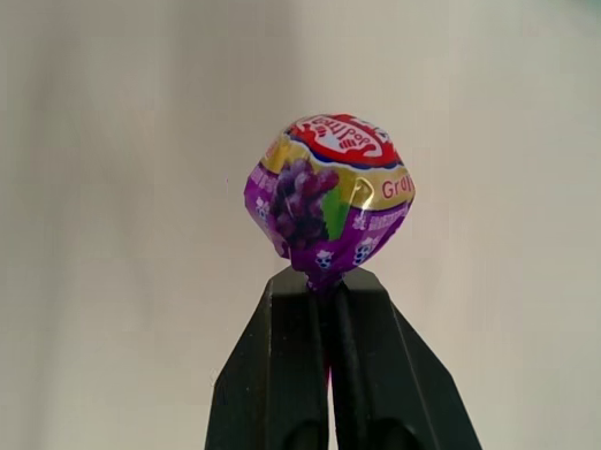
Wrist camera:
<question>What distance separates the purple lollipop at (328, 200) from the camera?</question>
<answer>7.3 centimeters</answer>
<question>The spot at pixel (322, 121) is less than 4 centimeters from camera, true? (yes/no)</question>
<answer>no</answer>
<question>how far the spot at pixel (367, 123) from the purple lollipop at (328, 200)</question>
<answer>2.0 centimeters</answer>
<question>Say how far the spot at pixel (321, 218) is from the spot at pixel (389, 181).</question>
<answer>1.3 centimeters</answer>
<question>What's the depth to the spot at pixel (367, 123)?</question>
<answer>8.4 centimeters</answer>
<question>How far does the camera sit from the spot at pixel (263, 229)?</question>
<answer>8.0 centimeters</answer>
<question>does the spot at pixel (389, 181) sit further than 17 centimeters away from the lens
(yes/no)</question>
<answer>no</answer>
